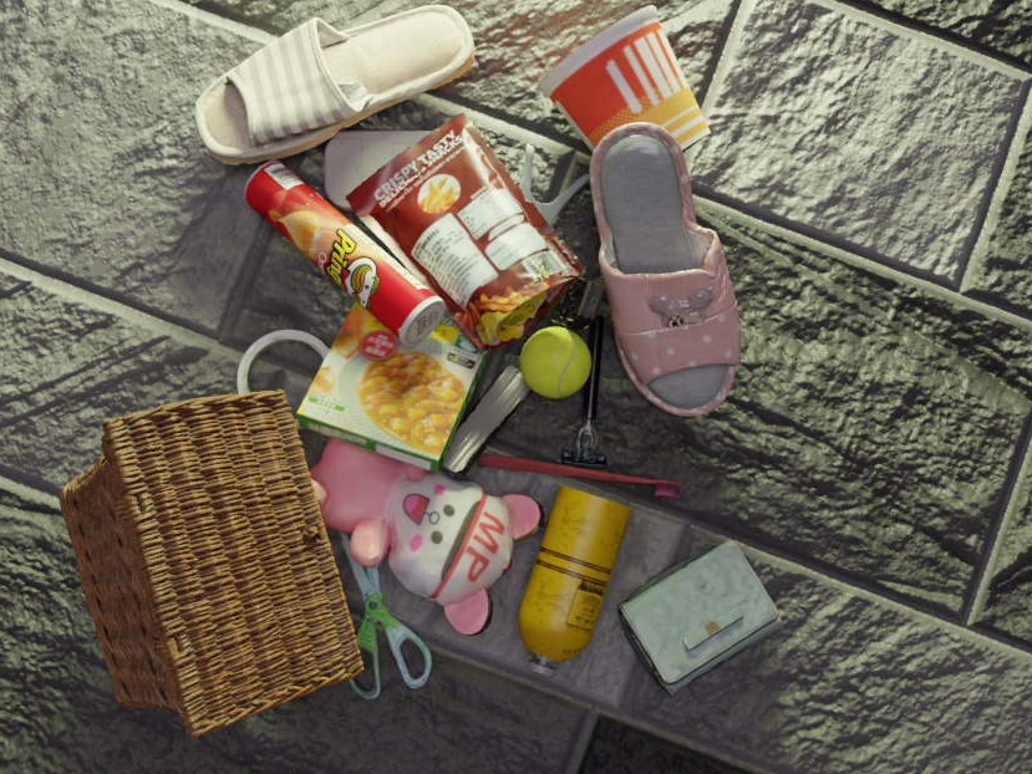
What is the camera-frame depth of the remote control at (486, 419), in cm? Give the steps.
Opposite edges: (521, 374), (446, 471)
Physical size across the view ≈ 11.2 cm
Size in pixels = √((521 - 446)² + (471 - 374)²) = 123 px
Focal length ≈ 1140 px
Depth = focal length × physical size / size in pixels = 1140 × 11.2 / 123 = 103.8 cm
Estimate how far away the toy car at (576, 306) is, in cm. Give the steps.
Opposite edges: (600, 277), (562, 326)
Physical size across the view ≈ 5.6 cm
Size in pixels = √((600 - 562)² + (326 - 277)²) = 62 px
Depth = focal length × physical size / size in pixels = 1140 × 5.6 / 62 = 103.0 cm
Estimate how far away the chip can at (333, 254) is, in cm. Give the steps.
Opposite edges: (256, 169), (431, 331)
Physical size across the view ≈ 21.5 cm
Size in pixels = √((431 - 256)² + (331 - 169)²) = 238 px
Depth = focal length × physical size / size in pixels = 1140 × 21.5 / 238 = 103.0 cm
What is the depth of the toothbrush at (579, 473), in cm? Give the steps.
Opposite edges: (477, 460), (680, 491)
Physical size across the view ≈ 19.0 cm
Size in pixels = √((680 - 477)² + (491 - 460)²) = 205 px
Depth = focal length × physical size / size in pixels = 1140 × 19.0 / 205 = 105.7 cm
